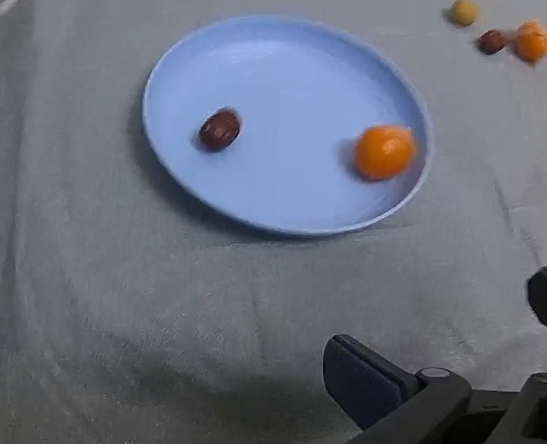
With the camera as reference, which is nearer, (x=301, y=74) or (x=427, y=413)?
(x=427, y=413)

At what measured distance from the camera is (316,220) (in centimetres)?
32.4

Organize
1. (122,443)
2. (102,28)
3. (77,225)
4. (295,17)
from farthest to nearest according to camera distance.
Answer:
(295,17) > (102,28) > (77,225) > (122,443)

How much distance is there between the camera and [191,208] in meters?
0.320

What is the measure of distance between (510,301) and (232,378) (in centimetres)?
18.6

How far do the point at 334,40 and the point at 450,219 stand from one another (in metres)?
0.166

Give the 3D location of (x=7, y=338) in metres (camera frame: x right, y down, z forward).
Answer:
(-0.137, 0.062, 0.241)

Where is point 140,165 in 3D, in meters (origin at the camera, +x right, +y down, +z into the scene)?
(-0.087, -0.038, 0.332)

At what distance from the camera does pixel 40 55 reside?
371 mm

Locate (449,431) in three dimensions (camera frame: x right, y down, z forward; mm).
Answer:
(35, 39, 90)

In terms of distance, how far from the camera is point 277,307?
0.298m

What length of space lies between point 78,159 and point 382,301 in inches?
8.52

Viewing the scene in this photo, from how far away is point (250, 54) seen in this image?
39.1 centimetres

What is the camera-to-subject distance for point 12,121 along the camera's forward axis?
0.299 meters

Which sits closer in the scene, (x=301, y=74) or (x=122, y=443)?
(x=122, y=443)

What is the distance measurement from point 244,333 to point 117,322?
0.237ft

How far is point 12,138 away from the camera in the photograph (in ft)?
0.969

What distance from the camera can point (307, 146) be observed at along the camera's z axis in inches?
14.03

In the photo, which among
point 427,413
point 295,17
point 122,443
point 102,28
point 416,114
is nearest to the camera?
point 427,413

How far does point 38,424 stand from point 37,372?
0.099 ft

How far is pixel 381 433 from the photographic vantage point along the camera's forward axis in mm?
79

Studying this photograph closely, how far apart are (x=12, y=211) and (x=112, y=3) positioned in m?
0.247

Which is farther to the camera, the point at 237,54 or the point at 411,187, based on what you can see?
the point at 237,54
